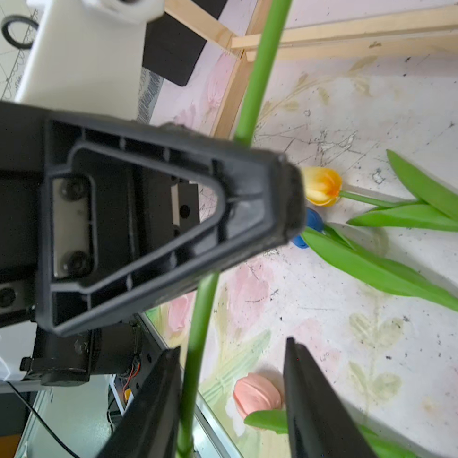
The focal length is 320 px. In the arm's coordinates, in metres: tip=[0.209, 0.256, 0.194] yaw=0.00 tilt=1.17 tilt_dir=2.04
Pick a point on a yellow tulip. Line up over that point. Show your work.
Yellow tulip: at (323, 183)
Spot straight below the gripper: (230, 363)
Offset right in the picture ≈ -0.044 m (measured in the arm's xy plane; from this camera angle, the point appears right of the landing spot)
Offset up in the picture ≈ 0.132 m
Picture right, in the arm's axes = (cos(yaw), sin(yaw)) = (cos(0.00), sin(0.00)) = (1.000, 0.000)
Picture up, in the arm's axes = (-sin(yaw), cos(yaw)) = (0.000, 1.000)
Move = offset right · picture right + offset up · picture up = -0.044 · (1.000, 0.000) + 0.132 · (0.000, 1.000) = (-0.044, 0.132) m
Goal = tip + move = (0.209, 0.256) + (-0.044, 0.132) = (0.165, 0.388) m
Length of the move = √((-0.044)² + 0.132²) = 0.139 m
Lined up already (within 0.02 m)? 0.139 ≥ 0.02, so no
